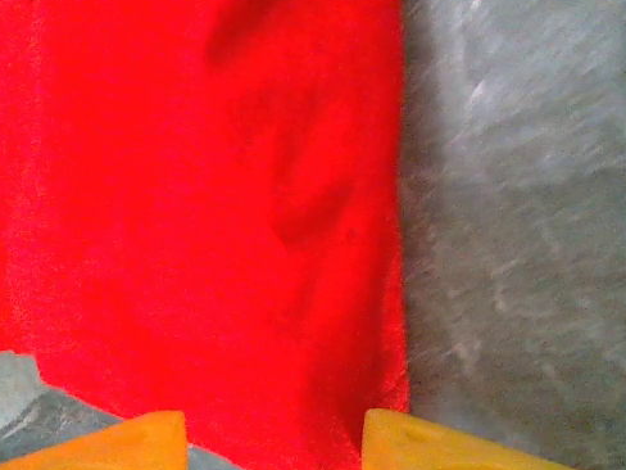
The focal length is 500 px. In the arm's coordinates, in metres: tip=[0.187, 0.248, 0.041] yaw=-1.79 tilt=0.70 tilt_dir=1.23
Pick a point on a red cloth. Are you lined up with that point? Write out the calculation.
Red cloth: at (171, 289)
Where the gripper would land, going straight down: (326, 387)
Gap right in the picture ≈ -0.043 m
Gap up in the picture ≈ 0.011 m
Picture right, in the arm's axes = (cos(yaw), sin(yaw)) = (cos(-1.79), sin(-1.79)) = (-0.217, -0.976)
Picture up, in the arm's axes = (-sin(yaw), cos(yaw)) = (0.976, -0.217)
Move = gap right · picture right + gap up · picture up = -0.043 · (-0.217, -0.976) + 0.011 · (0.976, -0.217) = (0.020, 0.040) m
New position = tip + move = (0.187, 0.248) + (0.020, 0.040) = (0.207, 0.288) m
Length of the move = √(0.020² + 0.040²) = 0.045 m
Lined up (within 0.02 m)? 0.045 ≥ 0.02, so no
